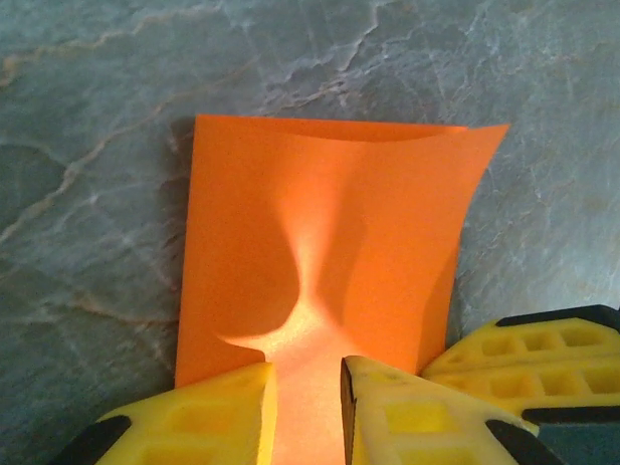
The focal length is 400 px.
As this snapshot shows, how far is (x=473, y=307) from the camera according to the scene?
15.3 cm

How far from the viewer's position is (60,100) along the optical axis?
0.059 m

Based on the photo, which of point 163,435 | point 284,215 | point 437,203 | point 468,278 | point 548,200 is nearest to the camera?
point 163,435

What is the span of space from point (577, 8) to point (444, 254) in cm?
12.2

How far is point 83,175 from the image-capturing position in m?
0.063

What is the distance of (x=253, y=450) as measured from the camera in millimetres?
67

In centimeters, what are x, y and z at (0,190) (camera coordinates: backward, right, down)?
(-5.6, -4.5, -0.6)

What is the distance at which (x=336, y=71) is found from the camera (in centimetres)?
9.1

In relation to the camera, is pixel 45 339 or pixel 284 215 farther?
pixel 284 215

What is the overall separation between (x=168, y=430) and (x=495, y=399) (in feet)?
0.314

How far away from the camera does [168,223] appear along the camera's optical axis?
0.073m

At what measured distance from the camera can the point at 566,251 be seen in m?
0.204

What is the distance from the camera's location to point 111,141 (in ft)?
0.211

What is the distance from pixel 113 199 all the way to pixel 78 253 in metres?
0.011

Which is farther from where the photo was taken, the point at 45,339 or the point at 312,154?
the point at 312,154

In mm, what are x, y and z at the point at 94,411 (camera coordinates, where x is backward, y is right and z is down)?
(-71, -39, 33)

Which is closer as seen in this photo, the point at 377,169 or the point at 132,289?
the point at 132,289

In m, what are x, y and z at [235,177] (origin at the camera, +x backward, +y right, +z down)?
(-0.077, -0.015, -0.011)

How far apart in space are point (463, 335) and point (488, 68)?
0.315 ft

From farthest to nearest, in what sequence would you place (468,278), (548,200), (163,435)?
1. (548,200)
2. (468,278)
3. (163,435)

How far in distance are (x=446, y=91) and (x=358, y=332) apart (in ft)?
0.247

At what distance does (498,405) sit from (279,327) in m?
0.071

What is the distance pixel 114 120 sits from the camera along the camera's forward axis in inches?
2.52
